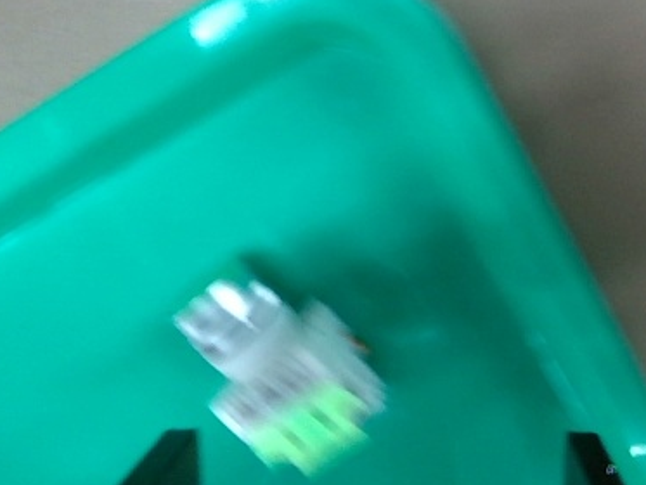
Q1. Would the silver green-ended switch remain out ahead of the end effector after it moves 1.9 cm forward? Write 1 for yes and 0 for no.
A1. 1

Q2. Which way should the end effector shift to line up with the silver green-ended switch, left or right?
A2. Left

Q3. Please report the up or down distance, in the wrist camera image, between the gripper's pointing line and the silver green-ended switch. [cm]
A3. 0.9 cm up

